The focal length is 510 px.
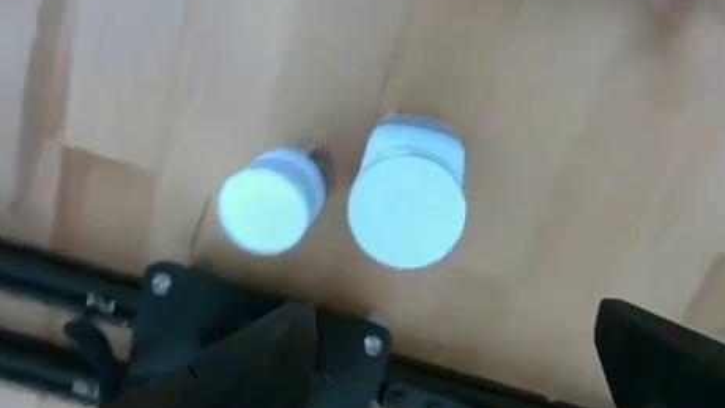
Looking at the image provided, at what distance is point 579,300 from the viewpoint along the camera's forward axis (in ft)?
0.856

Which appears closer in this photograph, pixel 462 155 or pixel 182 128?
pixel 462 155

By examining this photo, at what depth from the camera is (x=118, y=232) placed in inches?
10.73

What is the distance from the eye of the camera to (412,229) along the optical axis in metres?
0.169

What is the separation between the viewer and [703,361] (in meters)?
0.069

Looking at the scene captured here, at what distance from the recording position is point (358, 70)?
0.788 ft

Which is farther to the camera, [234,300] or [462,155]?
[234,300]

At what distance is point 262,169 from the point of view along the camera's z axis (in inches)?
7.51

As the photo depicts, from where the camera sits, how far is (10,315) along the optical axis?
11.09 inches

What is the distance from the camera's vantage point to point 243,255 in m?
0.270

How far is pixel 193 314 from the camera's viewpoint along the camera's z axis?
25.3 cm

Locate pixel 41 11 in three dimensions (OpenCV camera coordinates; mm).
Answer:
(-142, -85, 245)

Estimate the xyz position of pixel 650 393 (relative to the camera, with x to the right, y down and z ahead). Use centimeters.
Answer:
(4.9, 3.2, 8.1)

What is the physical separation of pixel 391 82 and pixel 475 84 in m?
0.039

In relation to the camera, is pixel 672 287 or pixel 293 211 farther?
pixel 672 287

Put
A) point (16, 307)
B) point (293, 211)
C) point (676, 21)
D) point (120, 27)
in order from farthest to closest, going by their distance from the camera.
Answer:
point (16, 307)
point (120, 27)
point (676, 21)
point (293, 211)

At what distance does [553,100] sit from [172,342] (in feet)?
0.719

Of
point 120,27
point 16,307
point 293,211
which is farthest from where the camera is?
point 16,307

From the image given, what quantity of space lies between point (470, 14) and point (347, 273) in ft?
0.454

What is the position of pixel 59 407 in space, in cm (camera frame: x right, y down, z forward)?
(-17.3, 11.7, 29.8)

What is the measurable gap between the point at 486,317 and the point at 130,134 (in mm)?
202

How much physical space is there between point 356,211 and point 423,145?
0.111 ft

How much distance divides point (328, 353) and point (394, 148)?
124mm
